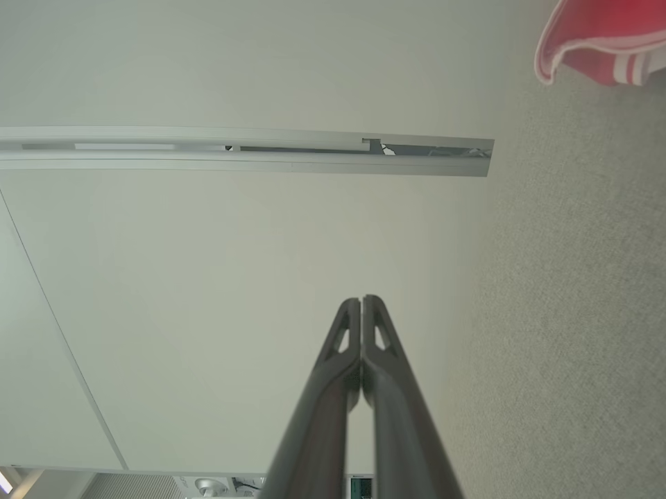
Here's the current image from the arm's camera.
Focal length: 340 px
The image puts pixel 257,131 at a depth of 67.3 centimeters.
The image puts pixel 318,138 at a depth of 67.0 centimeters.
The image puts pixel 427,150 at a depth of 66.8 centimeters.
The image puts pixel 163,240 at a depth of 77.2 centimeters.
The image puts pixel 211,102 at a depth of 65.8 centimeters.
